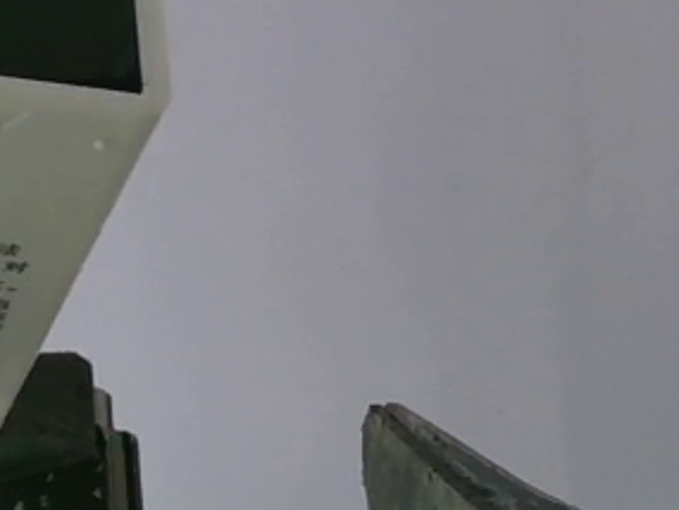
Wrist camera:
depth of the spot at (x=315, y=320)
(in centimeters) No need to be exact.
66 centimeters
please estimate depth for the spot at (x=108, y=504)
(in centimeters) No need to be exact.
23 centimeters
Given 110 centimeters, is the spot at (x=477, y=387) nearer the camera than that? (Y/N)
Y
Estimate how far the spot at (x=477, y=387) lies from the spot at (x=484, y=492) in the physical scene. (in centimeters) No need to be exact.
58 centimeters
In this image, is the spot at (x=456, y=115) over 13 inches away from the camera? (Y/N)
Y
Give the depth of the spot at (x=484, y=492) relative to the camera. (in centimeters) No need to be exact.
11 centimeters
